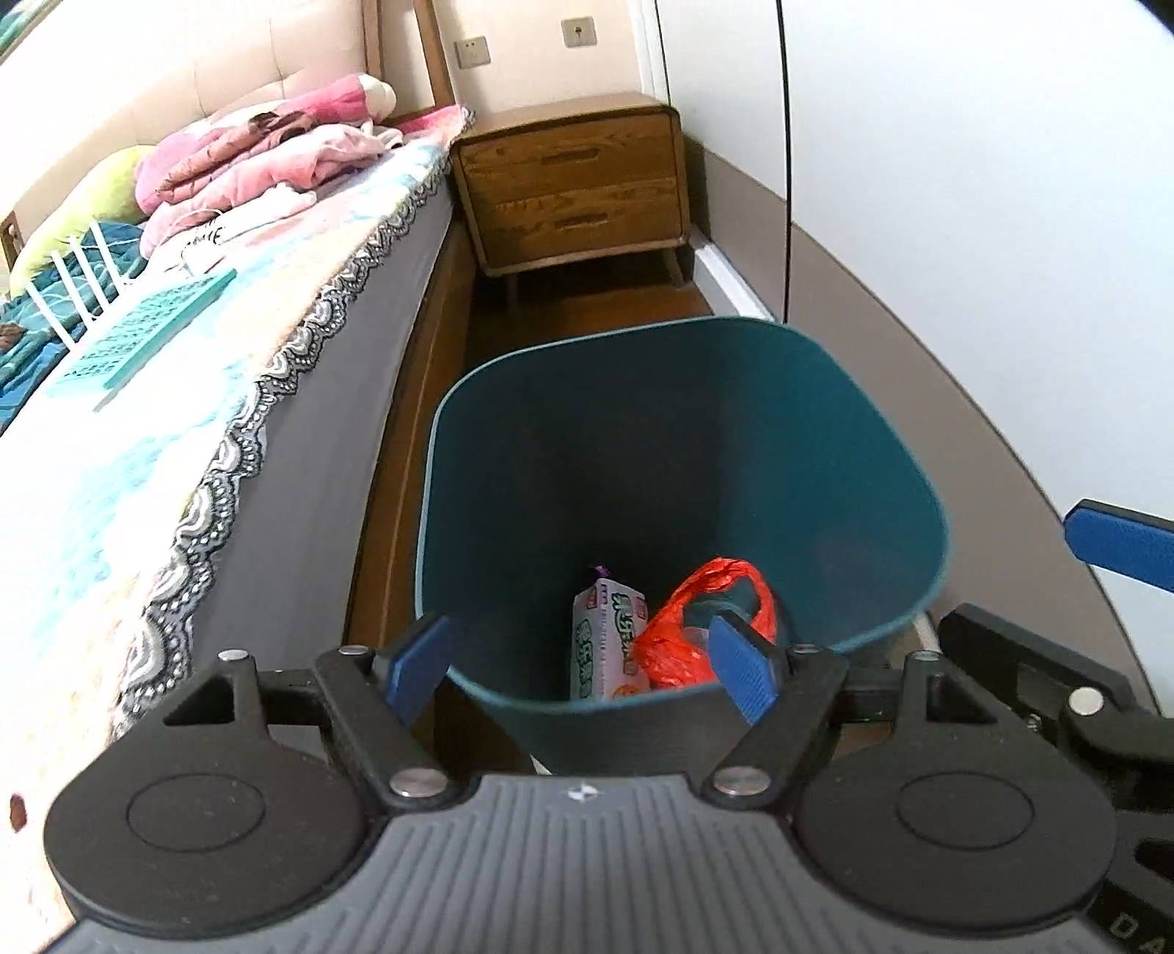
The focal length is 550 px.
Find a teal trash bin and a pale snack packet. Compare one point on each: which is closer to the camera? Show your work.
Teal trash bin: pixel (682, 352), depth ~ 32.6 cm
Pale snack packet: pixel (605, 637), depth ~ 40.3 cm
Compare the depths: 32.6 < 40.3
Answer: teal trash bin
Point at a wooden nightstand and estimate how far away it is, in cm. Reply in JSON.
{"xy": [579, 192], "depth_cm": 106.6}
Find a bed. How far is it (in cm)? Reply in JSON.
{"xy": [221, 329], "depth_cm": 39.3}
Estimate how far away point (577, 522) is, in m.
0.40
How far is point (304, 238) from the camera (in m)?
0.54
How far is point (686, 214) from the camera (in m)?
1.12
